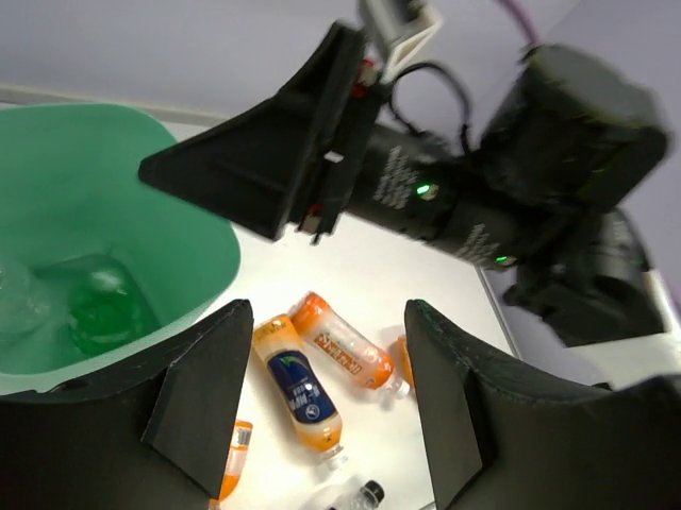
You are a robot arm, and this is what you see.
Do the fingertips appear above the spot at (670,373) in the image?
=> Yes.
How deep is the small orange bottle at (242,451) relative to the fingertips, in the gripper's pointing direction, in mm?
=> Roughly 48 mm.
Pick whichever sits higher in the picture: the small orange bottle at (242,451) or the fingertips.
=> The fingertips are higher in the picture.
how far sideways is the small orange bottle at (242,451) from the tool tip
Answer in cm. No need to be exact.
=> About 11 cm left, I think.
